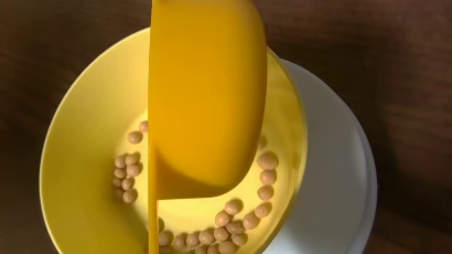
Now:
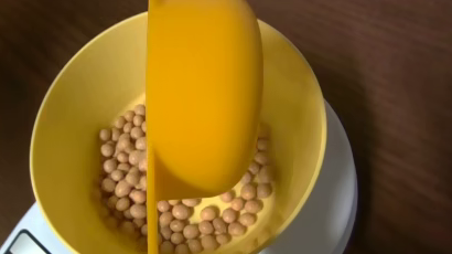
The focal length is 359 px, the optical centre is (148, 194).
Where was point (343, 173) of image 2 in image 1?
[349, 143]
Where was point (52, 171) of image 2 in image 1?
[65, 215]
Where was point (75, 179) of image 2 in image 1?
[89, 216]
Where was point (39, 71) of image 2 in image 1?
[46, 120]
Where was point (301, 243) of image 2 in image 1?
[322, 225]
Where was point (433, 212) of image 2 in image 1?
out of view
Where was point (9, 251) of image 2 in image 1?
out of view
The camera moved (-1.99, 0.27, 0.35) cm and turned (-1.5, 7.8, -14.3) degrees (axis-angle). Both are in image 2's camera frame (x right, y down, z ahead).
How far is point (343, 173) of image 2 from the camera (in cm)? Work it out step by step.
Match in image 1: (349, 143)
Lens distortion: small
Without the rotation = (349, 143) rotated by (1.5, -7.8, 14.3) degrees = (297, 179)
Disparity in x = 297 - 343 = -46 px
Pixels from centre = 297 - 148 = 149 px
Depth = (focal length * move right - pixels from centre * move ahead) / disparity = (359 * (-1.99) - 149 * 0.35) / (-46) = (-714.41 - 52.15) / (-46) = -766.56 / (-46) = 16.7 cm
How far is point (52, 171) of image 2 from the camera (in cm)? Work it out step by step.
Match in image 1: (65, 215)
Lens distortion: small
Without the rotation = (65, 215) rotated by (1.5, -7.8, 14.3) degrees = (10, 178)
Disparity in x = 10 - 52 = -42 px
Pixels from centre = 10 - 148 = -138 px
Depth = (focal length * move right - pixels from centre * move ahead) / disparity = (359 * (-1.99) - (-138) * 0.35) / (-42) = (-714.41 - (-48.3)) / (-42) = -666.11 / (-42) = 15.9 cm
